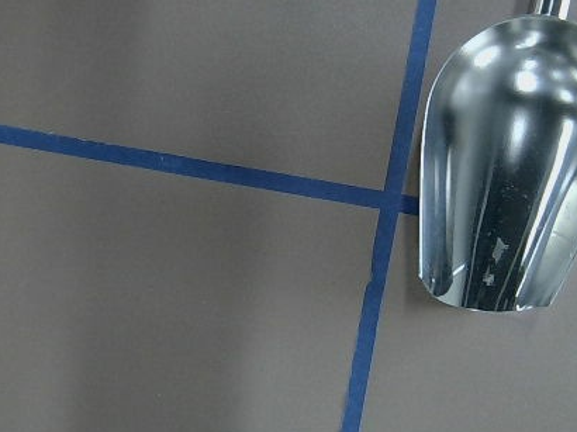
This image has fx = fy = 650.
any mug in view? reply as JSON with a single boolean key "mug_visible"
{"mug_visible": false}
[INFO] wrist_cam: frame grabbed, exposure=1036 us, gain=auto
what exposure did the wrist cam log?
The wrist cam logged an exposure of 1036 us.
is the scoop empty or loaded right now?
empty
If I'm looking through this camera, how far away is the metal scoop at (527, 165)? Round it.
about 32 centimeters
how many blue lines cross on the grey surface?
Two blue lines cross on the grey surface.
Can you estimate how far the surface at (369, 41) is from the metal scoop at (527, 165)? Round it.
about 11 centimeters
